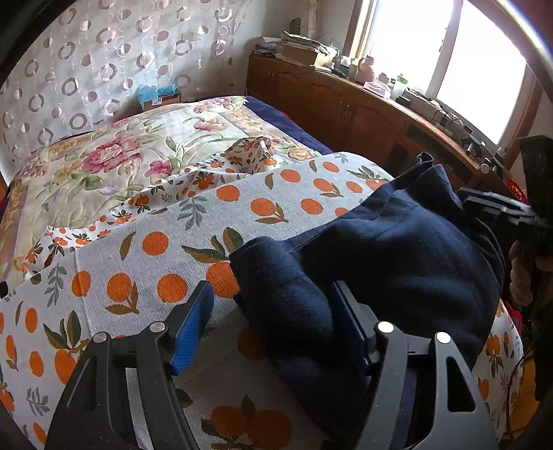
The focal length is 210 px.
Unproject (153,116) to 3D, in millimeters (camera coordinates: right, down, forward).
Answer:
(-560, -558, 798)

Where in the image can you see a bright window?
[484,69]

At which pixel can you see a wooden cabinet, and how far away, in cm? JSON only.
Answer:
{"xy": [342, 105], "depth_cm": 108.9}

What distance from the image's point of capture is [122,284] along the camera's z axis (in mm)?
113

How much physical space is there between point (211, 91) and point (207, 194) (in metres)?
1.787

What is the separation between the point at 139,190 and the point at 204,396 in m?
0.573

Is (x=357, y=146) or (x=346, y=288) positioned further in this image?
(x=357, y=146)

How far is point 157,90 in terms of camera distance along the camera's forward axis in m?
1.113

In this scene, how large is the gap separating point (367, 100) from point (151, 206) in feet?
3.912

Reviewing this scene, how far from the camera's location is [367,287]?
118 millimetres

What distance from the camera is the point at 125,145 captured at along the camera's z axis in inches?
25.11

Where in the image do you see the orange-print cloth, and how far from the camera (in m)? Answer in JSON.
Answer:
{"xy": [145, 262], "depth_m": 0.126}

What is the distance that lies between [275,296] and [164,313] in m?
0.067

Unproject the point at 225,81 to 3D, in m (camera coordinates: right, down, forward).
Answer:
(-0.385, -1.295, 1.463)

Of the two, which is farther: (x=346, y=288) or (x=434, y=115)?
(x=434, y=115)

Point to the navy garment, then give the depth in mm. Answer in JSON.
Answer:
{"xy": [397, 252], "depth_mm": 115}

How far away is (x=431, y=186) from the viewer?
13.9 cm

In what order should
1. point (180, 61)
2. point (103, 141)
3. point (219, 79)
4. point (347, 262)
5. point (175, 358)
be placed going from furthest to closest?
point (219, 79) → point (180, 61) → point (103, 141) → point (347, 262) → point (175, 358)

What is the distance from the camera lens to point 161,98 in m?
1.097

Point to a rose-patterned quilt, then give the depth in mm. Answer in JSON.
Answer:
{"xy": [114, 155], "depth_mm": 593}

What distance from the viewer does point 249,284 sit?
112mm

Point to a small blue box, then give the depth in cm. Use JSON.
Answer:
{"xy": [157, 97], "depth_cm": 108.9}

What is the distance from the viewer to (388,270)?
11.6 centimetres
